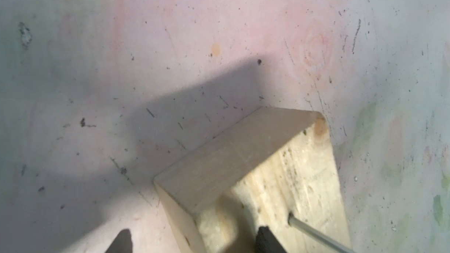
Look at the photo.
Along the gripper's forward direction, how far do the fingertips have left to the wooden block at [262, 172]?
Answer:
Still 0.9 cm.
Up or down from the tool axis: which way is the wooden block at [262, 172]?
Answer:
In the gripper's frame, the vertical direction toward the wooden block at [262, 172] is up.
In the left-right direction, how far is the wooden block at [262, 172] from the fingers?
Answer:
For the wooden block at [262, 172]: 2.7 cm to the right.
